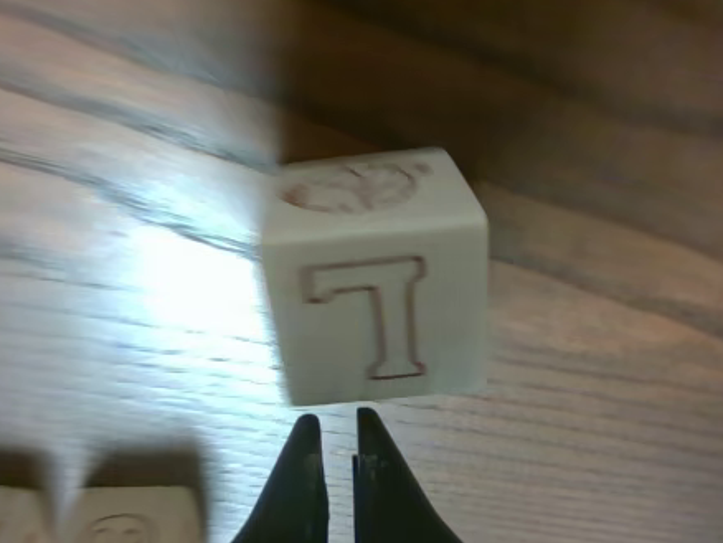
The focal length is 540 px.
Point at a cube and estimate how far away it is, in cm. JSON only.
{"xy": [373, 253], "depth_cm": 7.2}
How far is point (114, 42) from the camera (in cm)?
8.6
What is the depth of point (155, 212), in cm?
10.0
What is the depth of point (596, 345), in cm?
11.4
